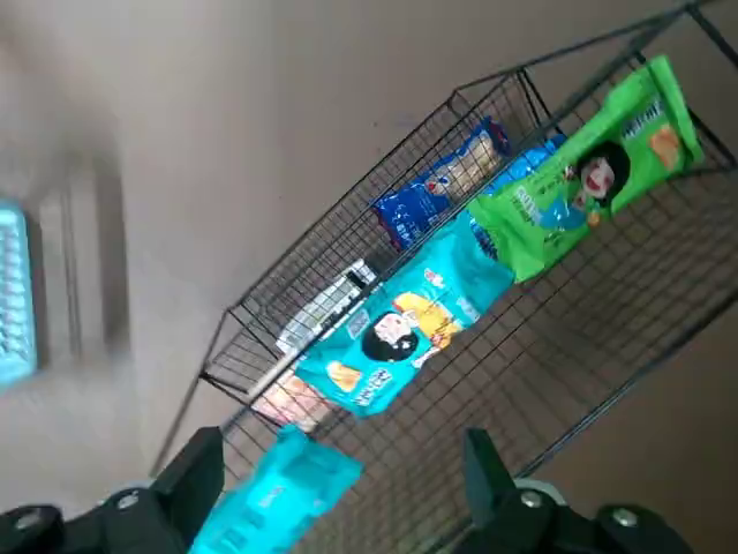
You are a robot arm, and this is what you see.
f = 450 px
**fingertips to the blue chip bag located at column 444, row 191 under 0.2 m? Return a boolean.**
false

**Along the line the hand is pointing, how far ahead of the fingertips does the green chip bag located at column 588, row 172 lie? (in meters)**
The forward offset of the green chip bag located at column 588, row 172 from the gripper's fingertips along the approach axis is 0.078 m.

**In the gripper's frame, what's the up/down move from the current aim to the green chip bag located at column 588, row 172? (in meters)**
Viewed through the wrist-mounted camera, the green chip bag located at column 588, row 172 is displaced vertically from the gripper's boresight by 0.099 m up.

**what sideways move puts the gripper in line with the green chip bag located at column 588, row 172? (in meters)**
To be in line with the green chip bag located at column 588, row 172, the fingertips should slide 0.117 m to the right.

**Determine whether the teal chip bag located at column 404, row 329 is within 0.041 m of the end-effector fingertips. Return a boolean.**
false

